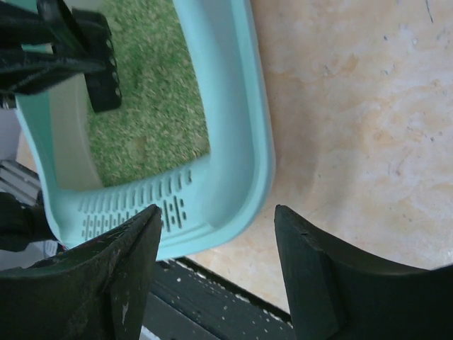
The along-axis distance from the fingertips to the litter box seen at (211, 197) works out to 5 centimeters.
